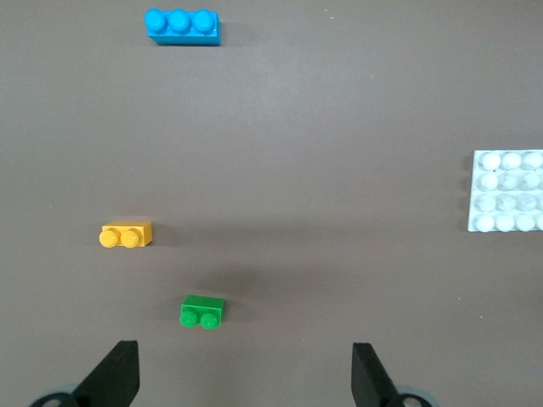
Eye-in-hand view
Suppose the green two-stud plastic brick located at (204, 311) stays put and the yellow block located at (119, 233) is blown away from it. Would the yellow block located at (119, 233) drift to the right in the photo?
No.
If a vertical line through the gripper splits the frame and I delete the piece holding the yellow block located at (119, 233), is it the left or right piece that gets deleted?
Left.
